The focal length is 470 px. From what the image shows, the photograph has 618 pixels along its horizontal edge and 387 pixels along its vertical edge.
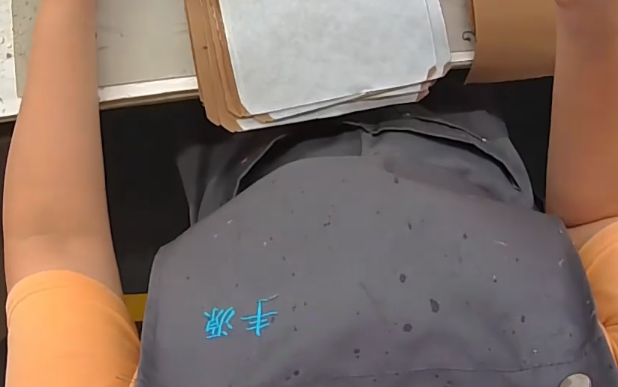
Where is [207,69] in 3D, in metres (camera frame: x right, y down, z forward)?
(-0.079, -0.097, 0.349)

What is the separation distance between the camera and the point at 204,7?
0.34 m

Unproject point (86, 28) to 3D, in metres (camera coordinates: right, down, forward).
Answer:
(-0.173, -0.124, 0.313)

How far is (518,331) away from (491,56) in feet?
0.88

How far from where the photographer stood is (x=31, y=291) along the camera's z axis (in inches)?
9.45

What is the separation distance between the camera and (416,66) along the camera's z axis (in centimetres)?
36.0

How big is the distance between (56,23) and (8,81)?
0.11m

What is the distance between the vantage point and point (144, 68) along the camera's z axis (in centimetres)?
36.0

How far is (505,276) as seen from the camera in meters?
0.21

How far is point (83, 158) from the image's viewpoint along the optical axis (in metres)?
0.32

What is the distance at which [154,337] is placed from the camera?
0.23 metres

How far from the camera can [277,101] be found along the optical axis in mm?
351

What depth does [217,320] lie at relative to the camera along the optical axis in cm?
23.0

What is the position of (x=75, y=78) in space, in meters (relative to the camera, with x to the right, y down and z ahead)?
(-0.178, -0.083, 0.312)
